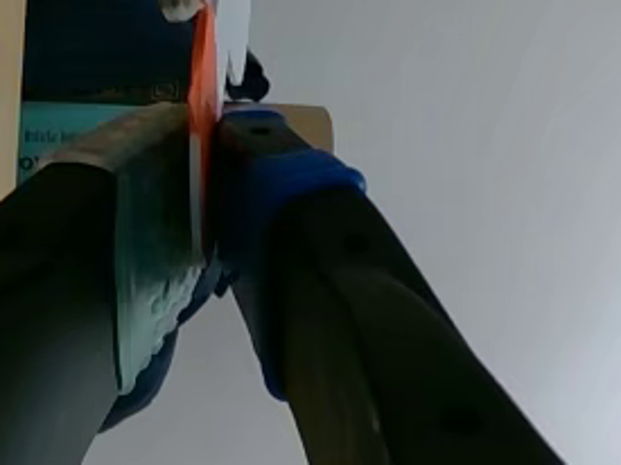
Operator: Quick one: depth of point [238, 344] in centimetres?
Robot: I'd estimate 154.7 centimetres.
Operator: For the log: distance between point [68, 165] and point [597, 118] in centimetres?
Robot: Approximately 116.7 centimetres.
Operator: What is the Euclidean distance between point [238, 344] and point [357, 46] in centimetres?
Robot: Just about 64.0 centimetres.
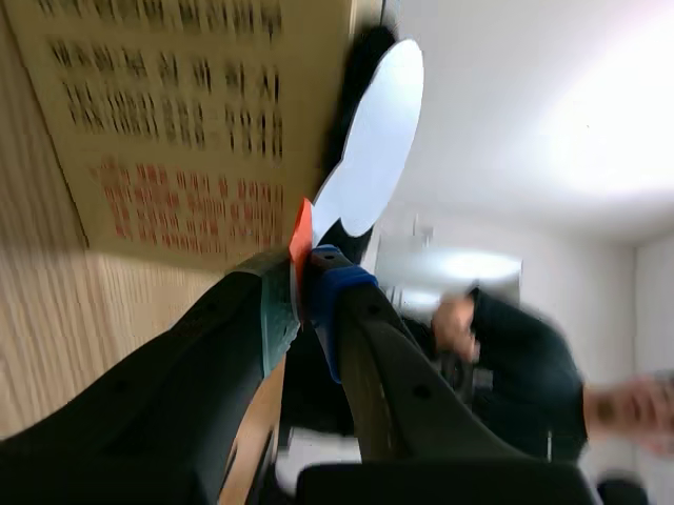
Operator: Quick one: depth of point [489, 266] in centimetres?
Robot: I'd estimate 238.1 centimetres.
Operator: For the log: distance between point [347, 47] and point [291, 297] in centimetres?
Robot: Approximately 6.9 centimetres.
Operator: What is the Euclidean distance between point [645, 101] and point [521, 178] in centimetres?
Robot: Just about 62.3 centimetres.
